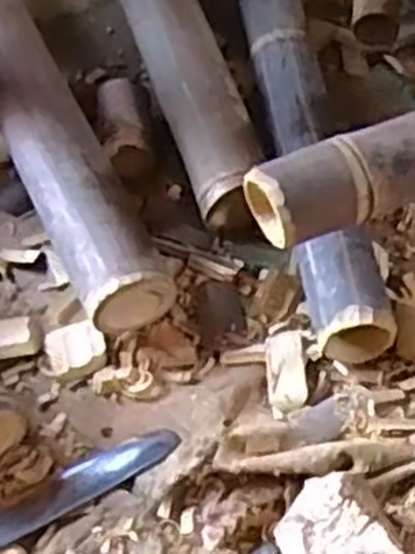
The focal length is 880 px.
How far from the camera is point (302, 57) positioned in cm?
81.1

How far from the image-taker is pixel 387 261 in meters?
0.752

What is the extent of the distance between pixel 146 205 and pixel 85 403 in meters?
0.195

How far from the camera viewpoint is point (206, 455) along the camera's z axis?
655mm

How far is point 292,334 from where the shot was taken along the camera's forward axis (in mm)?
720

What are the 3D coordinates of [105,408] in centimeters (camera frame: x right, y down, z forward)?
(-8.0, 10.5, 71.4)

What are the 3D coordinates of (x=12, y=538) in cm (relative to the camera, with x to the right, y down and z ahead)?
(-13.9, 19.0, 65.3)

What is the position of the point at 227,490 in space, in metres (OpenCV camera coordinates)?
(0.015, 0.157, 0.647)

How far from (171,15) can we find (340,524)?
1.622ft

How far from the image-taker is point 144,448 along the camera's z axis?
689 millimetres

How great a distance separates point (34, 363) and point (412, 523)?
1.088 feet

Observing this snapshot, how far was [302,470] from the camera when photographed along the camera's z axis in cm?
63.7

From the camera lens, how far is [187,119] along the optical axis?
2.572ft

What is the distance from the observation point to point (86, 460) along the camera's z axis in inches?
27.10

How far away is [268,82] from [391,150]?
250mm

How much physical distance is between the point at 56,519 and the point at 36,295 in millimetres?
207

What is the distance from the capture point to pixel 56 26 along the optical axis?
100.9cm
